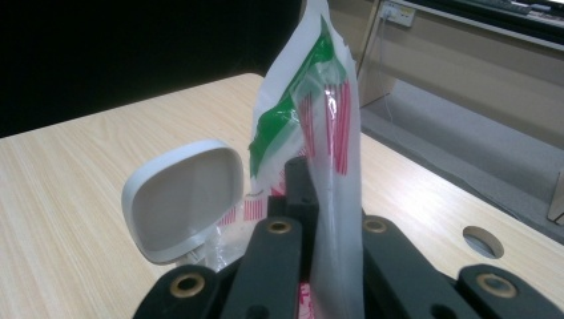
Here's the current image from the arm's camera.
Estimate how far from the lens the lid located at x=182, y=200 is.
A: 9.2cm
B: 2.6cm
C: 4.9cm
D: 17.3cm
D
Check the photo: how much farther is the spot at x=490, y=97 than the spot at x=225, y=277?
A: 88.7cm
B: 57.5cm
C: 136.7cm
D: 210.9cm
C
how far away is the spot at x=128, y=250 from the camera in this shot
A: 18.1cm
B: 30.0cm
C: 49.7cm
B
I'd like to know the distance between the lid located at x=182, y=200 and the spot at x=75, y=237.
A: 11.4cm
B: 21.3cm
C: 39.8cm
B
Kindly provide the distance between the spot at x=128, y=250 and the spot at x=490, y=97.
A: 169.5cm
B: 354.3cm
A
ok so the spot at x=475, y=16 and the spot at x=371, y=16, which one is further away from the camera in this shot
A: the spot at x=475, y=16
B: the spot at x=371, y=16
B
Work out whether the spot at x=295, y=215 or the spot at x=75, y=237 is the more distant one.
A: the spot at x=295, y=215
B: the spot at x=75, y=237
B
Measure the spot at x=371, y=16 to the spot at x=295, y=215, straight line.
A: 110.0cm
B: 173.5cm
B
